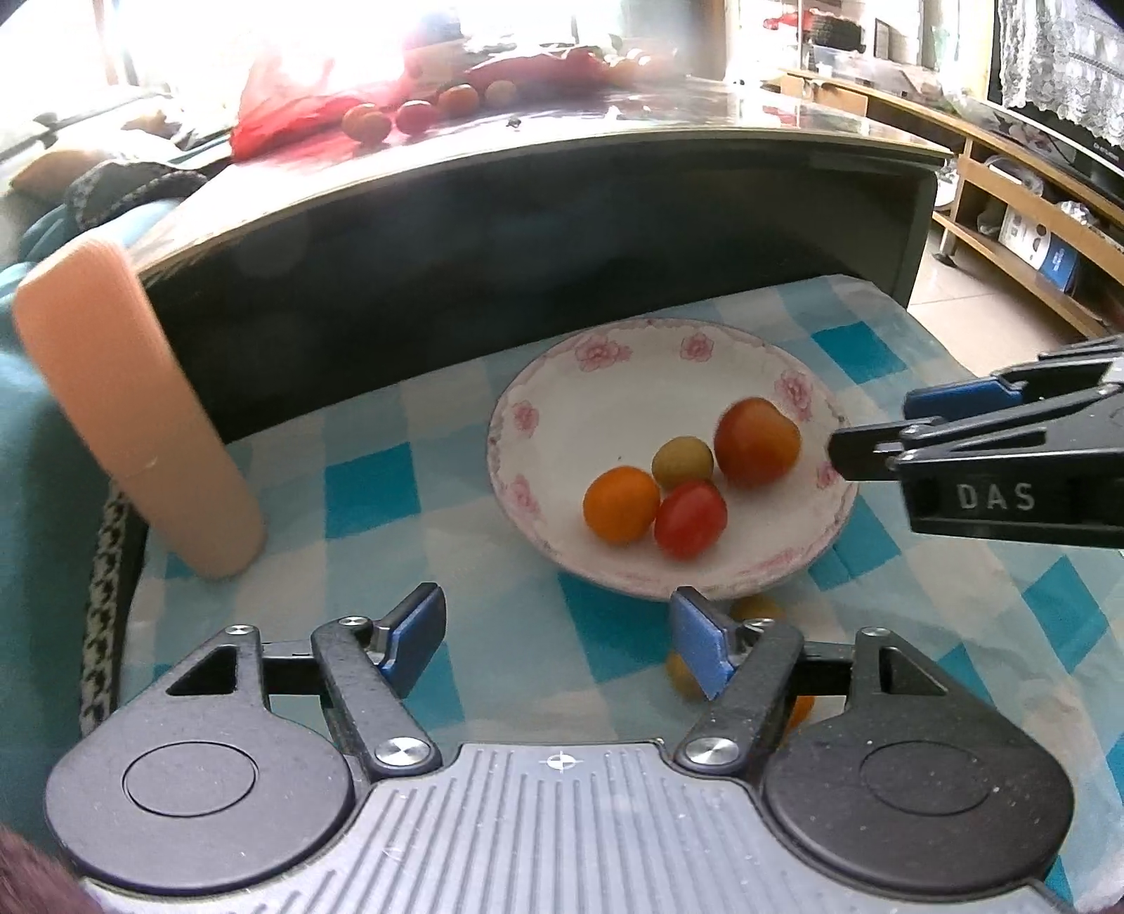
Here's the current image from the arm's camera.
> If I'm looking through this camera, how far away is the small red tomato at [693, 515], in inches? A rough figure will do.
9 inches
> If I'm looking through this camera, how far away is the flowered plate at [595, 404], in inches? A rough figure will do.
12 inches
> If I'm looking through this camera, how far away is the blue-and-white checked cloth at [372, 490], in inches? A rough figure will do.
11 inches
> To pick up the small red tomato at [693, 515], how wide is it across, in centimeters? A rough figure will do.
4 centimeters
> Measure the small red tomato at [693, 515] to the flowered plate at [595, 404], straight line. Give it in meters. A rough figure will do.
0.10 meters
